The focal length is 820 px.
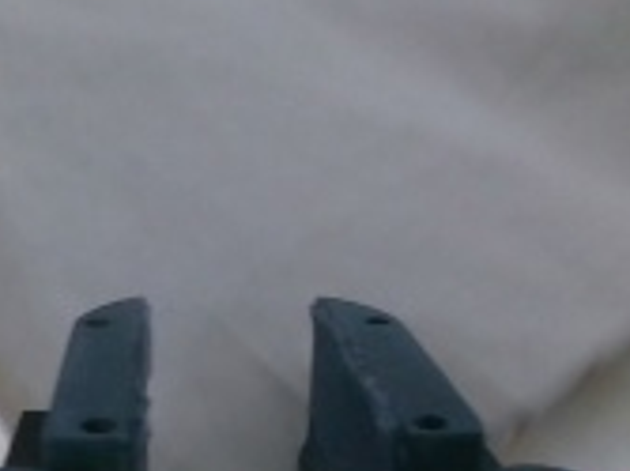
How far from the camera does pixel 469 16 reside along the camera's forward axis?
19.6 centimetres

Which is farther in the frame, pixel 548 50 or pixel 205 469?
pixel 548 50

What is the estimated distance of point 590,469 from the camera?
0.466 ft

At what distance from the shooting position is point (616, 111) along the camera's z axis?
0.180 meters

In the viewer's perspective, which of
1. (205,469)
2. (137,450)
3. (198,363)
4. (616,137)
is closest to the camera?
(137,450)

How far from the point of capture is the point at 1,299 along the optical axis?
0.520 feet

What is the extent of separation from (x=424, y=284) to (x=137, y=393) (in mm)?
88

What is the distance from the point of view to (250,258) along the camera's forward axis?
16.5 cm

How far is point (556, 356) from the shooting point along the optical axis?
0.141 metres

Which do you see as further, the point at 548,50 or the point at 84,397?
the point at 548,50

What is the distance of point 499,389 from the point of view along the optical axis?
143 millimetres

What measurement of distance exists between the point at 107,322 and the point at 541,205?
9.8 cm

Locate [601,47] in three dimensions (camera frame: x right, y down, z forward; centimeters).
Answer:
(5.8, -3.8, 18.8)

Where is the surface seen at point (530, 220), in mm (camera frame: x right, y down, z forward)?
(38, -2, 162)

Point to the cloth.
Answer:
(307, 50)

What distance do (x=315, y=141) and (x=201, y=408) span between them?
0.069 meters

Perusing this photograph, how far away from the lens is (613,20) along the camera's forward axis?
191 millimetres

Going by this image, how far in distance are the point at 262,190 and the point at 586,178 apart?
0.062m
